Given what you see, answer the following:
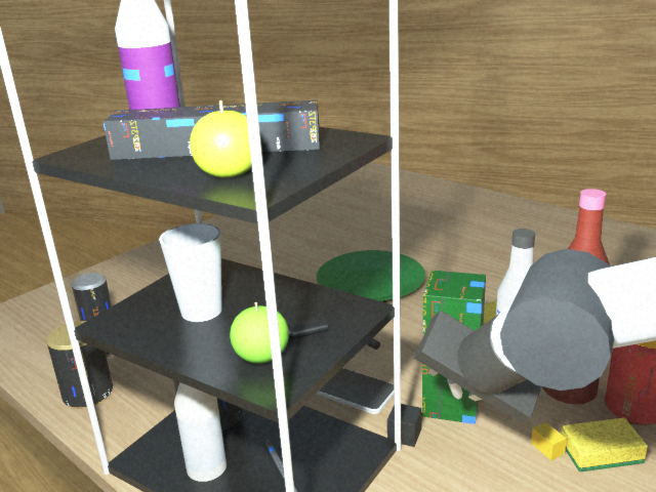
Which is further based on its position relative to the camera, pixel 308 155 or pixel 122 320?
pixel 122 320

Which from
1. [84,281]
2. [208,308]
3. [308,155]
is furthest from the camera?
[84,281]

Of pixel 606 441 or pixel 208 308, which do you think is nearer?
pixel 208 308

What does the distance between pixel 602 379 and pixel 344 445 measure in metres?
0.402

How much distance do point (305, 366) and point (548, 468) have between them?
1.198 ft

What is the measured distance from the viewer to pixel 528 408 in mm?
738

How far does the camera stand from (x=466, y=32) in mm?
2742

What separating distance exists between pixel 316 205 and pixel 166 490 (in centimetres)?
94.3

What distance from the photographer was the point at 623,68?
261.1 cm

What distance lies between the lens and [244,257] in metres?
1.433

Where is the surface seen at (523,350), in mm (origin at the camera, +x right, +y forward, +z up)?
(169, 594, -90)

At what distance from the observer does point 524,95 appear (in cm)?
277.4

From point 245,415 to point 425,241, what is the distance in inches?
25.51

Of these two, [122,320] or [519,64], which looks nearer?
[122,320]

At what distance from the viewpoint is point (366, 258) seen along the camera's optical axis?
1.368 m

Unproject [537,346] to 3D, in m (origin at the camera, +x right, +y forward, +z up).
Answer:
(0.179, 0.587, -0.086)

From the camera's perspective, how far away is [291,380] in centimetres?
68.3

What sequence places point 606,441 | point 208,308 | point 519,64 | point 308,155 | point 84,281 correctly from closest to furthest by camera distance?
point 308,155 → point 208,308 → point 606,441 → point 84,281 → point 519,64

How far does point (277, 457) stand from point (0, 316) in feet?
2.249

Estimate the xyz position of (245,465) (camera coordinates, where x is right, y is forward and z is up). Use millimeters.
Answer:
(-104, 866, -278)

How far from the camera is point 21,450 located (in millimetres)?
2151

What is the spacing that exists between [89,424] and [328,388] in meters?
0.343

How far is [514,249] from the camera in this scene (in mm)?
937
